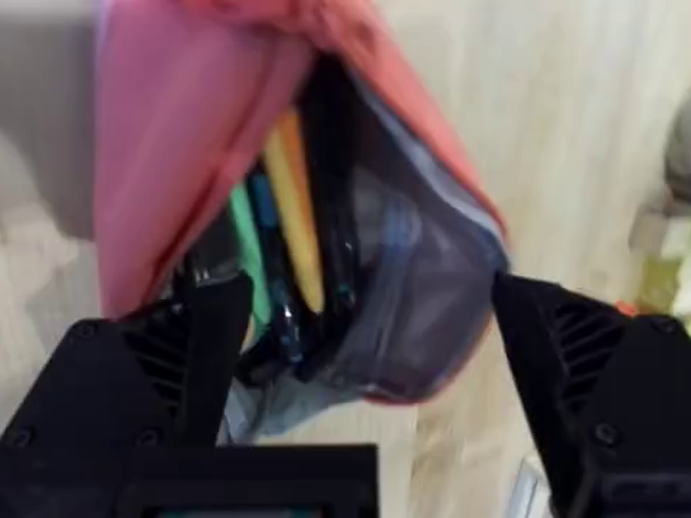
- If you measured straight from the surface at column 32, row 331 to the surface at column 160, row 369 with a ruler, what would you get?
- The segment joining the surface at column 32, row 331 and the surface at column 160, row 369 has a length of 9.2cm.
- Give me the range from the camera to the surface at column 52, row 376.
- In camera coordinates, the surface at column 52, row 376 has a depth of 16.6cm.
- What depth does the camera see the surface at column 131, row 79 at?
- From the look of it, the surface at column 131, row 79 is 18.9cm from the camera.
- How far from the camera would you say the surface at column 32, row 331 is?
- The camera is separated from the surface at column 32, row 331 by 22.9cm.
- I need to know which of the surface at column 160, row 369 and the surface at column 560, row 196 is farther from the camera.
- Of the two, the surface at column 160, row 369 and the surface at column 560, row 196, the farther is the surface at column 560, row 196.
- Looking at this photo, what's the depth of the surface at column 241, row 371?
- The estimated depth of the surface at column 241, row 371 from the camera is 25.0cm.
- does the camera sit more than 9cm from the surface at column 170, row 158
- yes
